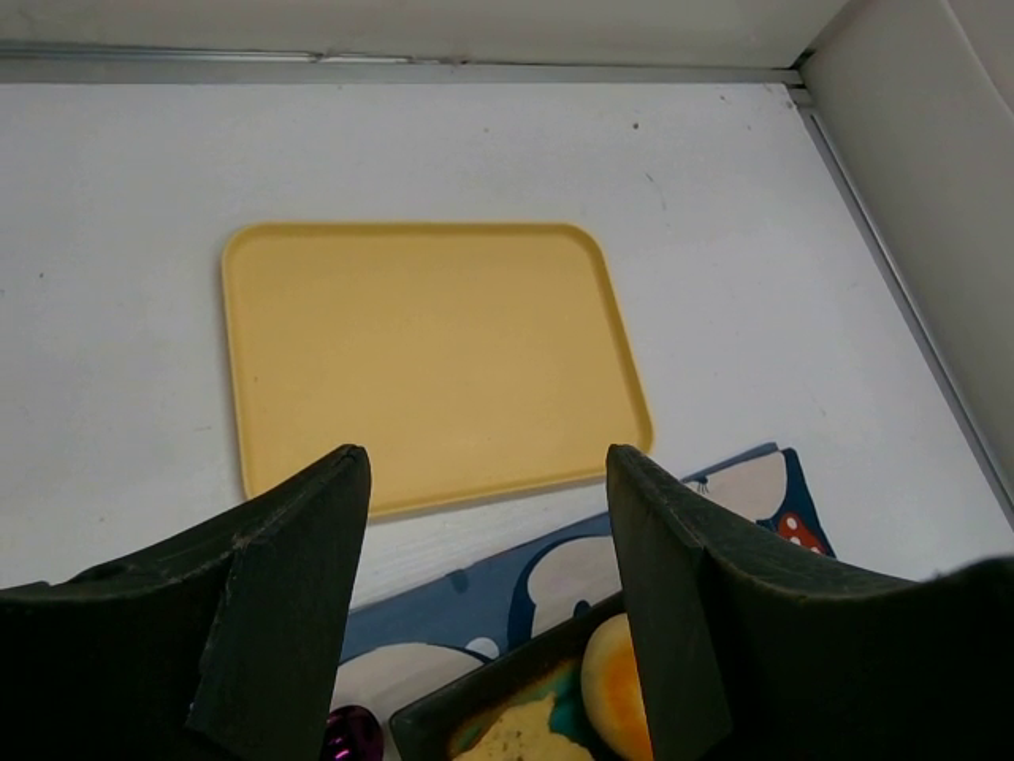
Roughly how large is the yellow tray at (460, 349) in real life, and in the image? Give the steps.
True size ≈ 30.4 cm
Edges: (234, 378), (625, 339)
Size in the image = √((625 - 234)² + (378 - 339)²) = 393 px
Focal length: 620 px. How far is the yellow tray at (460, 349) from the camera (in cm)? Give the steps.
Depth = focal length · true size / size in the image = 620 · 30.4 / 393 = 48.0 cm
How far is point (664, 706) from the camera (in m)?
0.094
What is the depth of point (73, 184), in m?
0.414
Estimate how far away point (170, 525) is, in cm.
36.7
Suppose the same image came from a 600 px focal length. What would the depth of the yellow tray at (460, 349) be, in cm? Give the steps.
Depth = focal length · true size / size in the image = 600 · 30.4 / 393 = 46.4 cm
